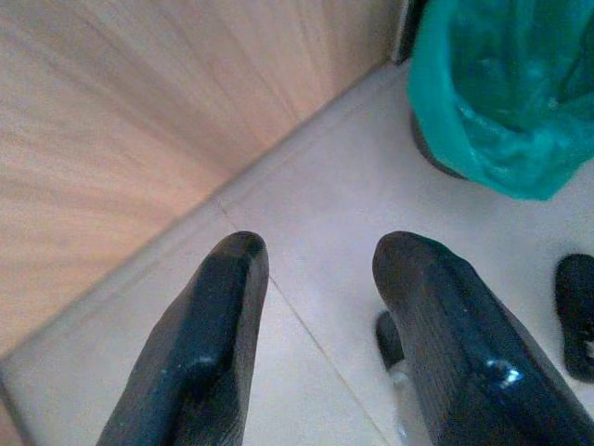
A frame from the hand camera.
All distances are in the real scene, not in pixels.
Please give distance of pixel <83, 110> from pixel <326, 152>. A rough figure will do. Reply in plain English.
roughly 18 inches
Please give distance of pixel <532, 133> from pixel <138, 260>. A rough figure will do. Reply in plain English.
roughly 28 inches
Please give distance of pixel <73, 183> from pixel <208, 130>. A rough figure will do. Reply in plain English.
roughly 7 inches
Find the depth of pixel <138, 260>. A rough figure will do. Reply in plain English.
Estimated at 30 inches.
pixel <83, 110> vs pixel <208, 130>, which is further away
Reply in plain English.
I'd go with pixel <208, 130>.
